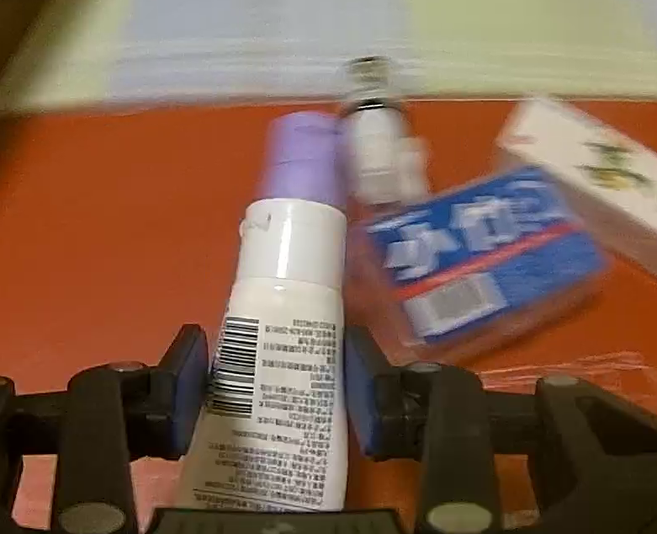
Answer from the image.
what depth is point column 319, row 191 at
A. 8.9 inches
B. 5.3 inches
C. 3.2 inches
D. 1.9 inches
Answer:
A. 8.9 inches
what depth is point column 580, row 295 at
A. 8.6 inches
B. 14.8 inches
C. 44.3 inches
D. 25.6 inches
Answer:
A. 8.6 inches
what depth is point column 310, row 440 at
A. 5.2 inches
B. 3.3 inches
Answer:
A. 5.2 inches
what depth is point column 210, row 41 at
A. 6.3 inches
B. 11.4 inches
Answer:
B. 11.4 inches
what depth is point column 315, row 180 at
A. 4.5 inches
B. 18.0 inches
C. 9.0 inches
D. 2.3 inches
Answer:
C. 9.0 inches
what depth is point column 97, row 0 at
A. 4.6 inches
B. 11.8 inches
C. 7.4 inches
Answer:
B. 11.8 inches
